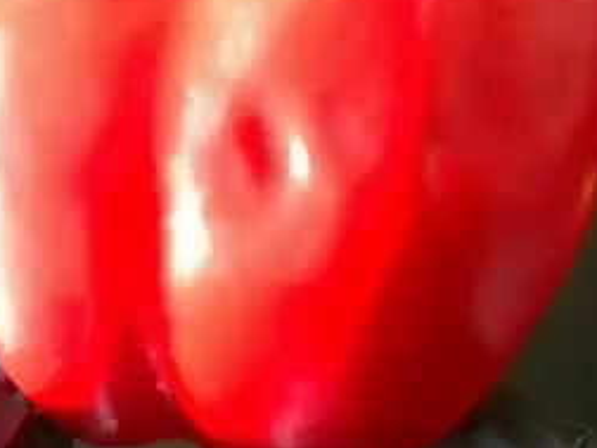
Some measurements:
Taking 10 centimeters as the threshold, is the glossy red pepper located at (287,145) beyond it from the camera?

nope

